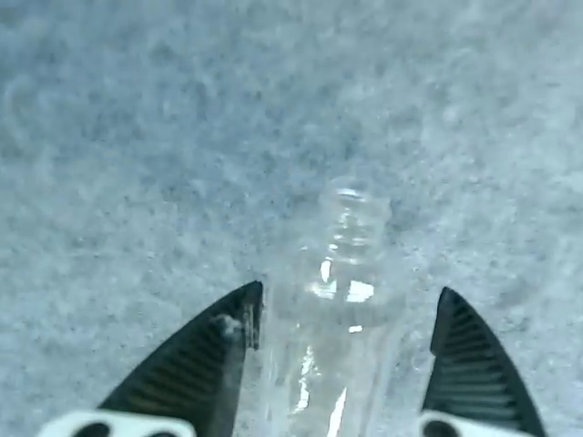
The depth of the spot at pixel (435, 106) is 11.9 centimetres.
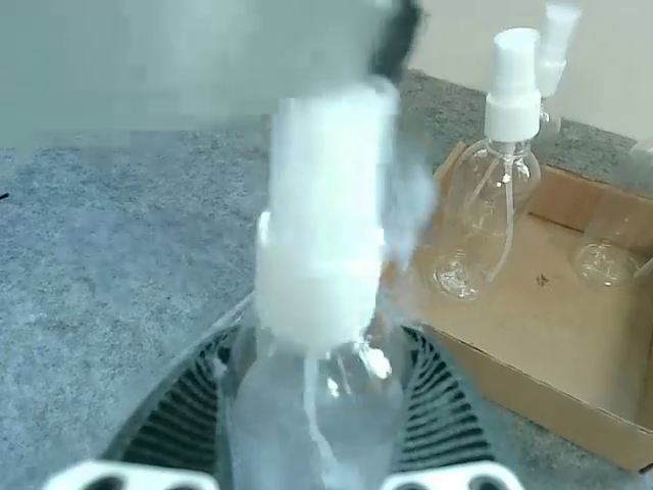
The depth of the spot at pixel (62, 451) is 21.4 centimetres.
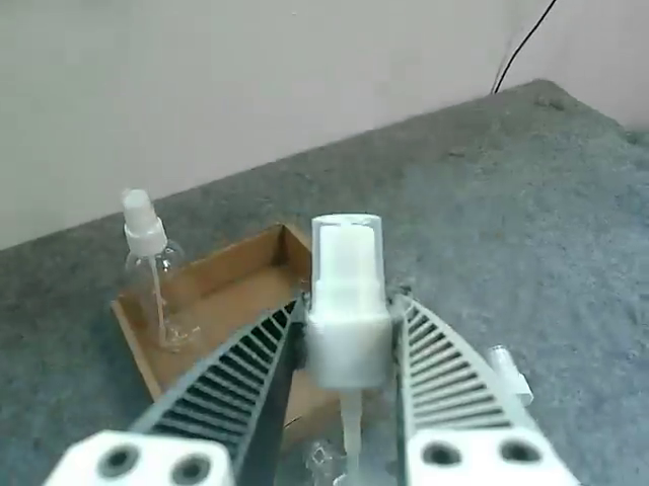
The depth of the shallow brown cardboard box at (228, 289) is 39.4 centimetres.
